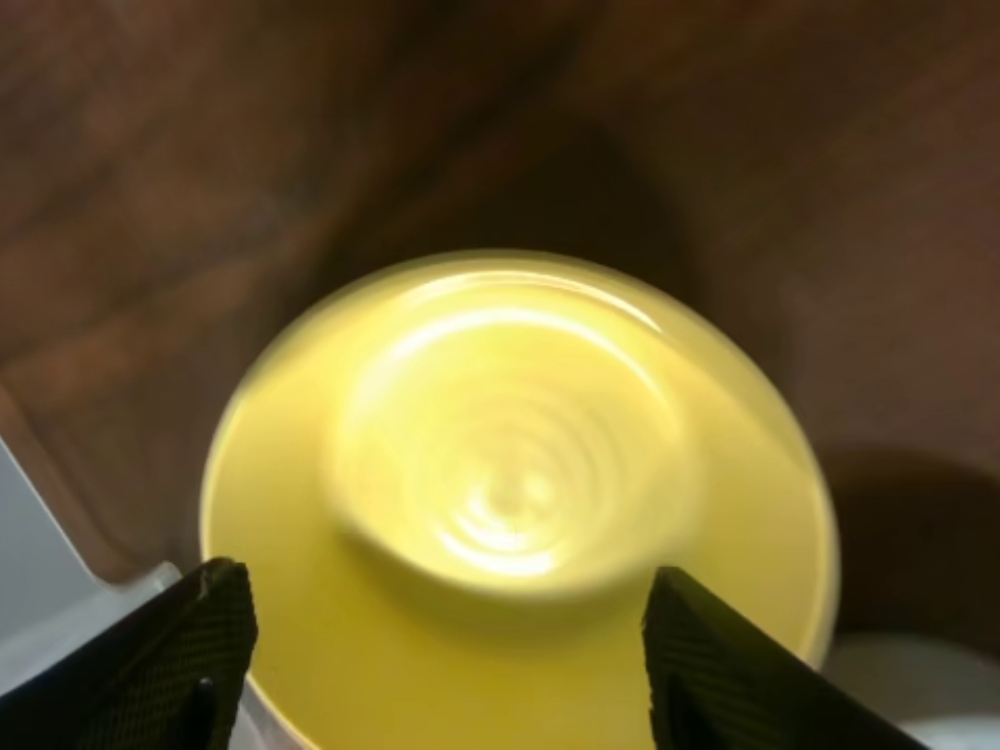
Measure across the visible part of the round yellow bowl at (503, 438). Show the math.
True size ≈ 12.2 cm
Opposite edges: (202, 503), (825, 497)
Apparent size = √((825 − 202)² + (503 − 497)²) = 623 px
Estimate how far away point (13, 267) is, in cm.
18.0
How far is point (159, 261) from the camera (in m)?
0.17
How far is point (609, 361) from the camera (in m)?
0.16
